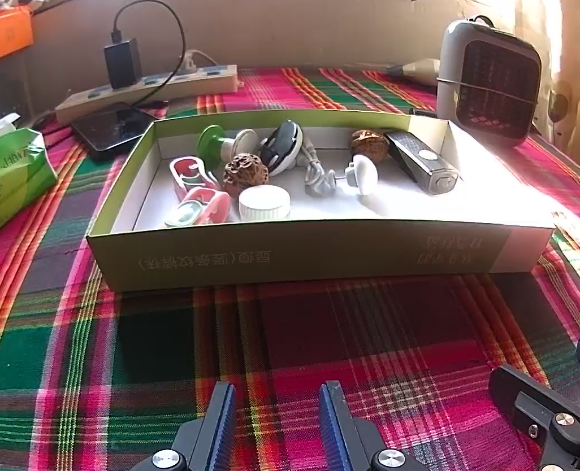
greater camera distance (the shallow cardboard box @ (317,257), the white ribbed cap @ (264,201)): The white ribbed cap.
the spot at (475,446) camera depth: 10cm.
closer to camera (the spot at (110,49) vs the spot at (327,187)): The spot at (327,187).
